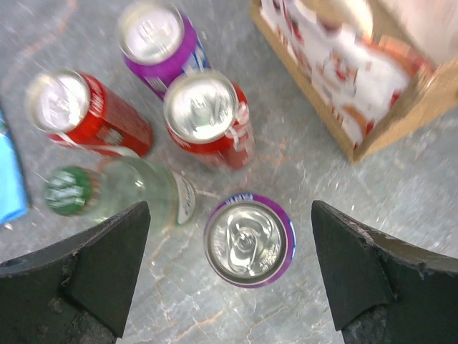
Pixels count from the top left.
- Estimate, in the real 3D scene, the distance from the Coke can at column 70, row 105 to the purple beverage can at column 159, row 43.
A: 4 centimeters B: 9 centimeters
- B: 9 centimeters
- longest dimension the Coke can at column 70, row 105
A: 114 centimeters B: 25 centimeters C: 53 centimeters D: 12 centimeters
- D: 12 centimeters
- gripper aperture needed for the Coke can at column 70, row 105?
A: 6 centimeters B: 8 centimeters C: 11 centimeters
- A: 6 centimeters
